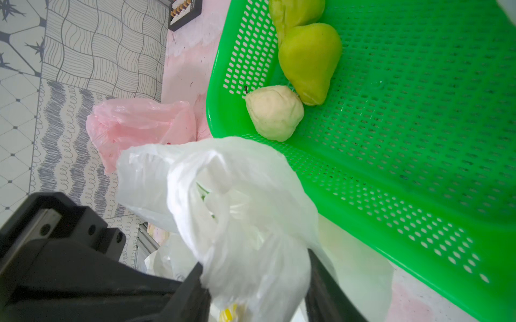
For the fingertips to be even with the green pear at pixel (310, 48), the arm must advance 0.17m.
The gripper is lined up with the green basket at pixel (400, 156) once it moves 0.16m to the right and 0.00m up.
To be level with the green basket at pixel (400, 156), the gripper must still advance 0.12m.
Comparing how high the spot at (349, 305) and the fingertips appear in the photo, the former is lower.
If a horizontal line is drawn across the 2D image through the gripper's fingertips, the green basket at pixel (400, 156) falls above it.
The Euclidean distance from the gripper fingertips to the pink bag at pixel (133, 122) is 0.36m.
